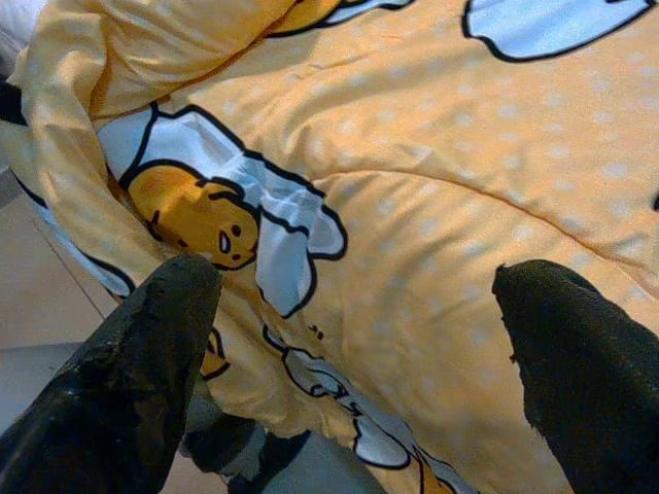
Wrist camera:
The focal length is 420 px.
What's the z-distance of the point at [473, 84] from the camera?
I'd say 10.9 in.
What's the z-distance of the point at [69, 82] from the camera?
I'd say 12.5 in.
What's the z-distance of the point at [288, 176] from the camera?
I'd say 12.3 in.
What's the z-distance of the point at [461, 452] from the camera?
I'd say 11.7 in.
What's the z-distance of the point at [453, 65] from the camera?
I'd say 11.4 in.
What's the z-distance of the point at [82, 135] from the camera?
I'd say 12.9 in.
